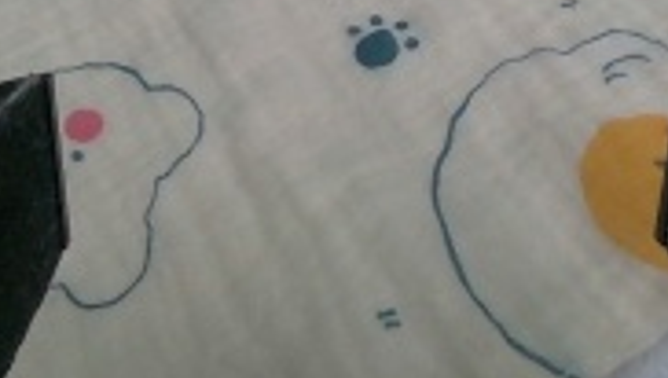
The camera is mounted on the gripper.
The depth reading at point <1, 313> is 3 in.
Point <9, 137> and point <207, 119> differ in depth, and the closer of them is point <9, 137>.
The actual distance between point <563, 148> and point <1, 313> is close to 4 in.
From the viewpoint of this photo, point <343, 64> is 7 in away.
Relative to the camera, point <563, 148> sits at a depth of 6 in.
